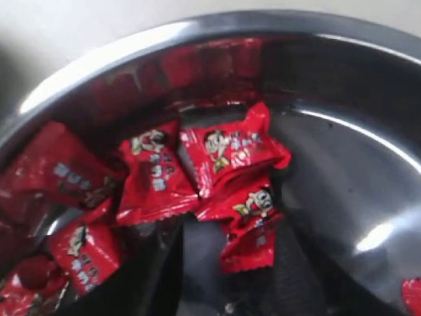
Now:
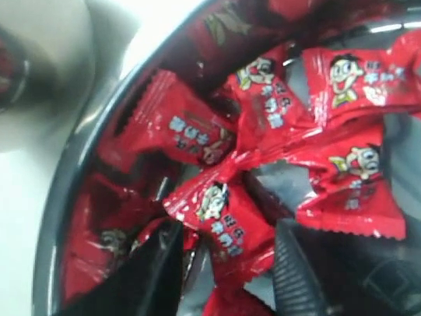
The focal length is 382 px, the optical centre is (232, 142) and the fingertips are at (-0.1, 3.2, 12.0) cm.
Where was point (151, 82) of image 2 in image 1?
[39, 132]
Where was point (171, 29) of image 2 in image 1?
[66, 87]
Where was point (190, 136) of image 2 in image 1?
[73, 181]
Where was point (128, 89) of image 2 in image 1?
[15, 135]
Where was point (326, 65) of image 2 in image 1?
[201, 141]
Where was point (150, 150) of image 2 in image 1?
[30, 191]
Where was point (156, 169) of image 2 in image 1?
[35, 208]
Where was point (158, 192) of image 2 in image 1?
[35, 230]
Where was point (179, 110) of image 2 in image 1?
[65, 158]
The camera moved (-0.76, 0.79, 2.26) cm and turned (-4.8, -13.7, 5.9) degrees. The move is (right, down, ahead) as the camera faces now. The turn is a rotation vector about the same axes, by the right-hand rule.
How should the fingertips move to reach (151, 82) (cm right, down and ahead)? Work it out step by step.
In image 1: (39, 132)
Lens distortion: small
Without the rotation = (39, 132) rotated by (4.8, 13.7, -5.9) degrees = (141, 116)
Disparity in y = 116 - 82 = 34 px
Pixels from centre = 116 - 142 = -26 px
Depth = (focal length × move down - pixels from centre × move ahead) / disparity = (382 × 0.79 - (-26) × 2.26) / 34 = (301.78 - (-58.76)) / 34 = 360.54 / 34 = 10.6 cm
Right of the camera = (x - centre x) × depth / focal length = (151 - 232) × 10.6 / 382 = -2.2 cm
Down from the camera = (y - centre y) × depth / focal length = (82 - 142) × 10.6 / 382 = -1.7 cm
Offset = (right, down, depth) - fingertips = (-2.2, -1.7, 10.6) - (-0.1, 3.2, 12.0) = (-2.1, -4.9, -1.4) cm
Between the fingers? no
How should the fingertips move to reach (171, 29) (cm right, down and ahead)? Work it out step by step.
In image 1: (66, 87)
Lens distortion: small
Without the rotation = (66, 87) rotated by (4.8, 13.7, -5.9) degrees = (159, 71)
Disparity in y = 71 - 29 = 42 px
Pixels from centre = 71 - 142 = -71 px
Depth = (focal length × move down - pixels from centre × move ahead) / disparity = (382 × 0.79 - (-71) × 2.26) / 42 = (301.78 - (-160.46)) / 42 = 462.24 / 42 = 11.0 cm
Right of the camera = (x - centre x) × depth / focal length = (171 - 232) × 11.0 / 382 = -1.8 cm
Down from the camera = (y - centre y) × depth / focal length = (29 - 142) × 11.0 / 382 = -3.3 cm
Offset = (right, down, depth) - fingertips = (-1.8, -3.3, 11.0) - (-0.1, 3.2, 12.0) = (-1.7, -6.5, -1.0) cm
Between the fingers? no
